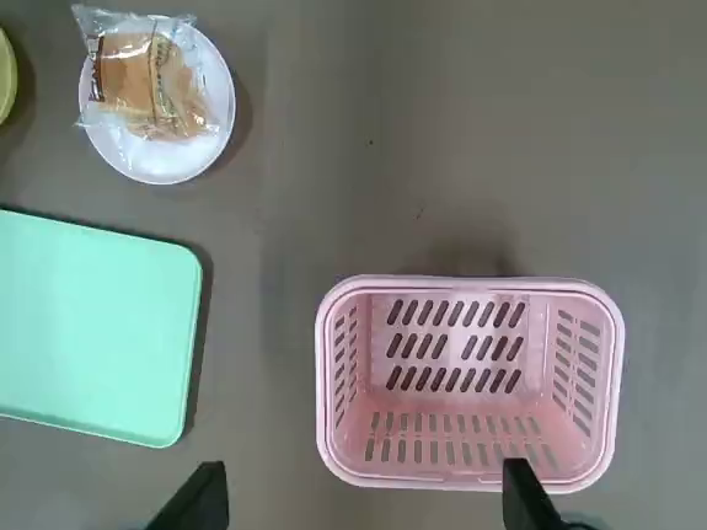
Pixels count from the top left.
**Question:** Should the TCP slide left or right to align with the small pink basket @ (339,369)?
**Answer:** left

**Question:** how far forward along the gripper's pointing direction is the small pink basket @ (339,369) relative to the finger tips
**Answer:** 32.1 centimeters

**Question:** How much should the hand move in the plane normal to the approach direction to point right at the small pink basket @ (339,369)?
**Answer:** 4.8 centimeters left and 5.7 centimeters down

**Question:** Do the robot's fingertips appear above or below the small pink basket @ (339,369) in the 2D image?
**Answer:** below

